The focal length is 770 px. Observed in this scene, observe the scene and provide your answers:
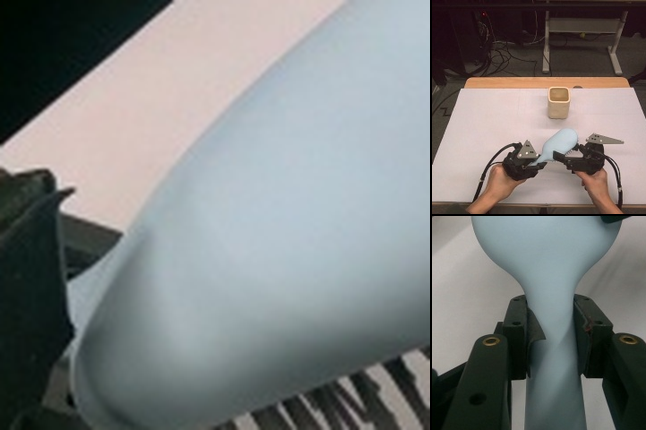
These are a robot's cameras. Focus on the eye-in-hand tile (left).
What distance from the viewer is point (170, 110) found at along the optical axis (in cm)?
41.3

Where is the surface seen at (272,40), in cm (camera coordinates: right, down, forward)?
(3.2, -9.4, 40.7)

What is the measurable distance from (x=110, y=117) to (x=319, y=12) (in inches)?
5.24

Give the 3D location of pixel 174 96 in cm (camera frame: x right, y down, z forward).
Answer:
(-2.1, -6.5, 42.3)

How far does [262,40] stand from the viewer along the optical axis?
0.414 metres

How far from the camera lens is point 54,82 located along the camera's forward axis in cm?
117.8

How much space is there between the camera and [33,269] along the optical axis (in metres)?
0.091

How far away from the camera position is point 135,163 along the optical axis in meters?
0.393

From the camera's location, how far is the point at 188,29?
18.75 inches

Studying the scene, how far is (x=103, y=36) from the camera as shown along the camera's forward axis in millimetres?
1202

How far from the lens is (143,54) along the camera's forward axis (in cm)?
48.7

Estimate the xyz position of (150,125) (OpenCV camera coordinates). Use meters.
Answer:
(-0.034, -0.048, 0.415)

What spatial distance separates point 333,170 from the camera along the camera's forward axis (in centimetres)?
6.8
